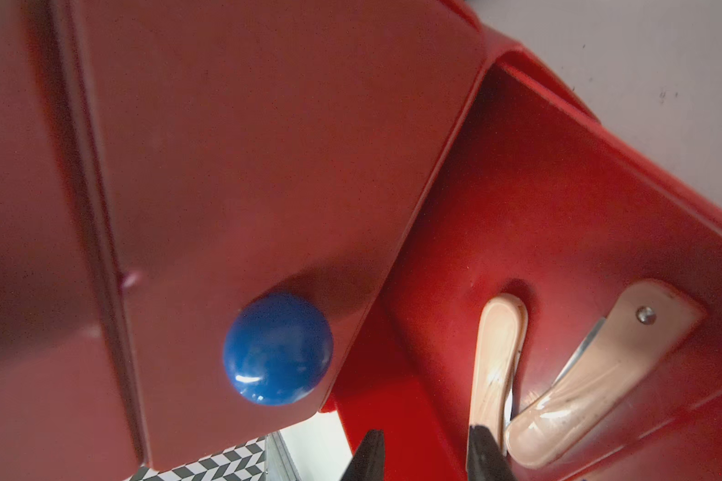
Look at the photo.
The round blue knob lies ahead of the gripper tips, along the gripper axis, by 0.006 m.
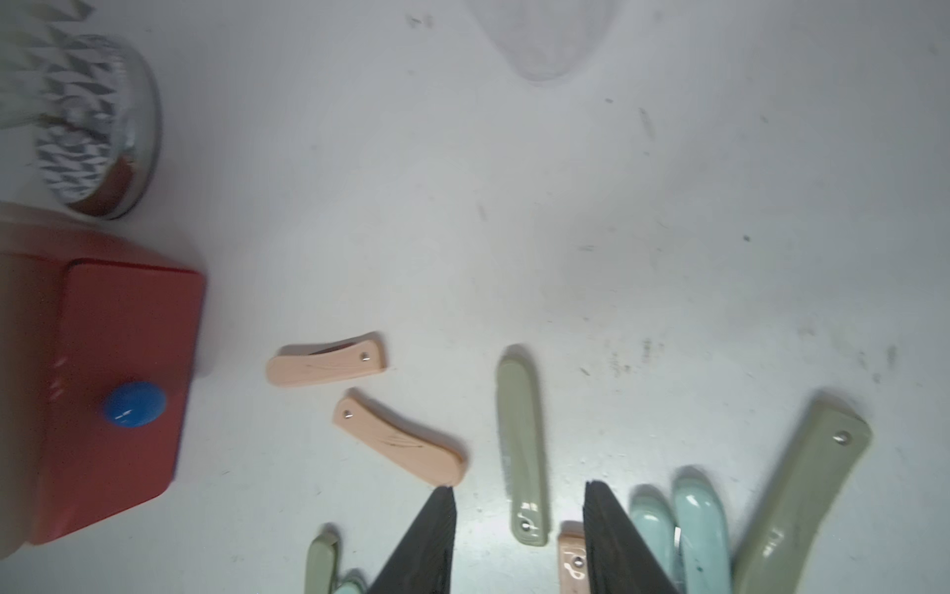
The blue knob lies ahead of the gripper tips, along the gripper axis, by 0.115 m.
